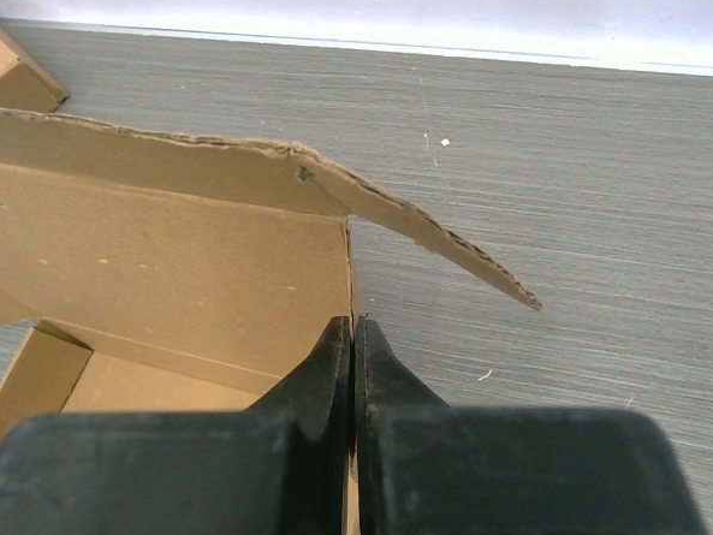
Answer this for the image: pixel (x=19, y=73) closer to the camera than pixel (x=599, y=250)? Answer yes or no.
No.

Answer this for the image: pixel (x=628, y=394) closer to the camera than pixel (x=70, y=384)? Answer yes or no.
Yes.

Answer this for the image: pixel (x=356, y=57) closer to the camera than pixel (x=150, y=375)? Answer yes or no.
No.

